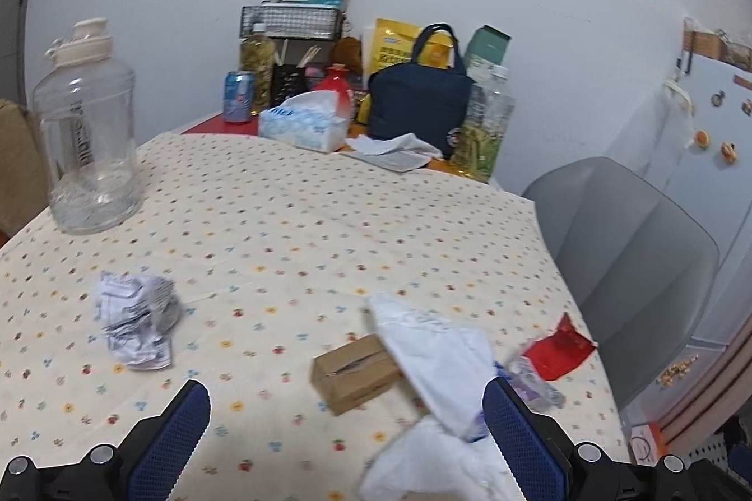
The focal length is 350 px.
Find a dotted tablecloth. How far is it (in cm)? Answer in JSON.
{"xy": [261, 218], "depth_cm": 36.4}
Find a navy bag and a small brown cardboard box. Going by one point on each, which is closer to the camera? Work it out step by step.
Navy bag: at (421, 95), depth ≈ 59.6 cm
Small brown cardboard box: at (353, 375), depth ≈ 19.8 cm
Depths: 19.8 < 59.6
Closer: small brown cardboard box
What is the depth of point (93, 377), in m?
0.182
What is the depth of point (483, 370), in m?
0.200
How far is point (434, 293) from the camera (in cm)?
31.3
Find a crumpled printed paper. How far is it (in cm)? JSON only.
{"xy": [136, 319], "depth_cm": 19.0}
